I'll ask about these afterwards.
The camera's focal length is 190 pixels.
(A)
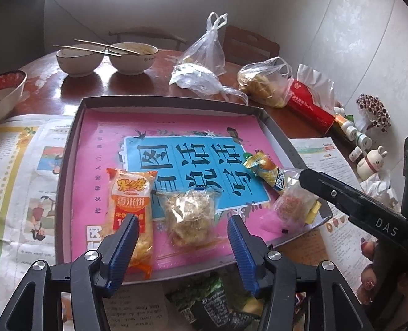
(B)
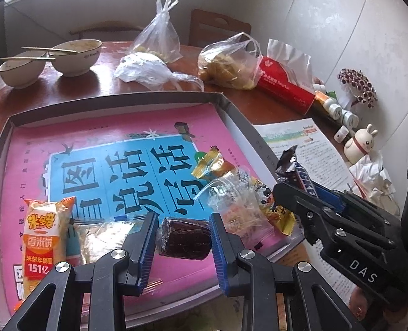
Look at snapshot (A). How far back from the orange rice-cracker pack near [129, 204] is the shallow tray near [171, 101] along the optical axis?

about 126 millimeters

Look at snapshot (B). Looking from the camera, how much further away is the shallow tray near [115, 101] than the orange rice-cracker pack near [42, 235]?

about 119 millimeters

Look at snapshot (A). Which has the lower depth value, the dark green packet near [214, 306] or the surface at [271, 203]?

the dark green packet near [214, 306]

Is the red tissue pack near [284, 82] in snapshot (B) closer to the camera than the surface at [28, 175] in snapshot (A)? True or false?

false

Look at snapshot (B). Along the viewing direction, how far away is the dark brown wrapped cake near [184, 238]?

about 103 millimeters

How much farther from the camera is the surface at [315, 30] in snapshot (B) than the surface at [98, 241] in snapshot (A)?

510 millimeters

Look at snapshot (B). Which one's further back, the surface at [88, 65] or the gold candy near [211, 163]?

the surface at [88, 65]

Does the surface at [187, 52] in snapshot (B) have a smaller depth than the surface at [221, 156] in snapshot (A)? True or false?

false

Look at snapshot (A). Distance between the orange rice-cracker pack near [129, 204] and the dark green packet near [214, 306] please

about 106 millimeters

